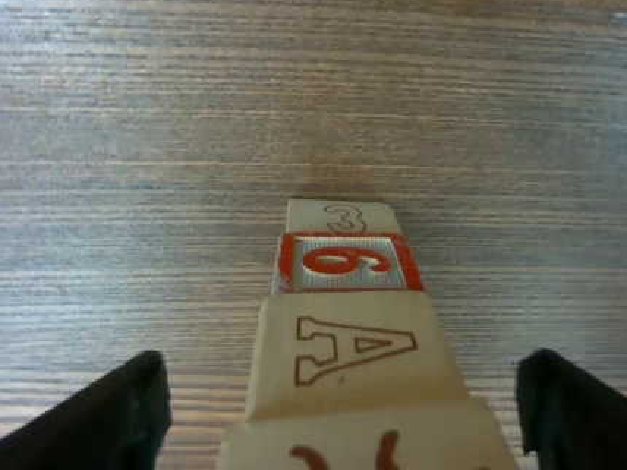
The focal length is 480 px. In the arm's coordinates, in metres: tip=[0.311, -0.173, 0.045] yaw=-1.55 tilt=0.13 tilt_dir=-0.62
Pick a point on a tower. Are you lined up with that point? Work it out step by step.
Tower: at (349, 346)
Spot straight below the gripper: (333, 252)
Error right in the picture ≈ -0.001 m
Error up in the picture ≈ 0.020 m (measured in the arm's xy plane; from this camera angle, the point appears below the landing spot)
Picture right, in the arm's axes = (cos(yaw), sin(yaw)) = (cos(-1.55), sin(-1.55)) = (0.021, -1.000)
Picture up, in the arm's axes = (-sin(yaw), cos(yaw)) = (1.000, 0.021)
Move = error right × picture right + error up × picture up = -0.001 × (0.021, -1.000) + 0.020 × (1.000, 0.021) = (0.020, 0.001) m
Target = tip + move = (0.311, -0.173) + (0.020, 0.001) = (0.331, -0.172) m
Distance to move = √(0.020² + 0.001²) = 0.02002 m
Lined up (within 0.02 m)? 0.02002 ≥ 0.02, so no
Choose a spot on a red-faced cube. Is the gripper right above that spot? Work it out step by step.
Red-faced cube: at (349, 261)
Spot straight below the gripper: (333, 252)
Error right in the picture ≈ 0.001 m
Error up in the picture ≈ 0.021 m
Picture right, in the arm's axes = (cos(yaw), sin(yaw)) = (cos(-1.55), sin(-1.55)) = (0.021, -1.000)
Picture up, in the arm's axes = (-sin(yaw), cos(yaw)) = (1.000, 0.021)
Move = error right × picture right + error up × picture up = 0.001 × (0.021, -1.000) + 0.021 × (1.000, 0.021) = (0.021, -0.001) m
Target = tip + move = (0.311, -0.173) + (0.021, -0.001) = (0.332, -0.174) m
Distance to move = √(0.021² + (-0.001)²) = 0.021 m
Lined up (within 0.02 m)? 0.021 ≥ 0.02, so no
